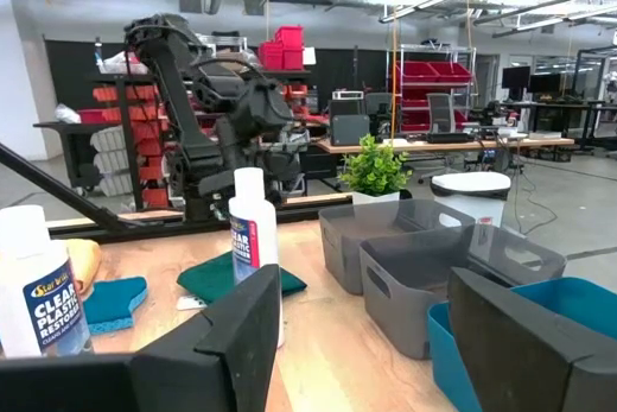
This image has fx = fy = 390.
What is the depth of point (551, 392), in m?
0.065
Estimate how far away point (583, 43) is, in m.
5.429
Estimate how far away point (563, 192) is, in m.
4.147
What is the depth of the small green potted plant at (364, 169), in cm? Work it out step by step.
Real size: about 11.5 cm
Edges: (345, 160), (400, 188)
Size in pixels = sqrt((400 - 345)^2 + (188 - 160)^2) = 62 px
Depth = focal length * real size / size in pixels = 390 * 11.5 / 62 = 72.3 cm
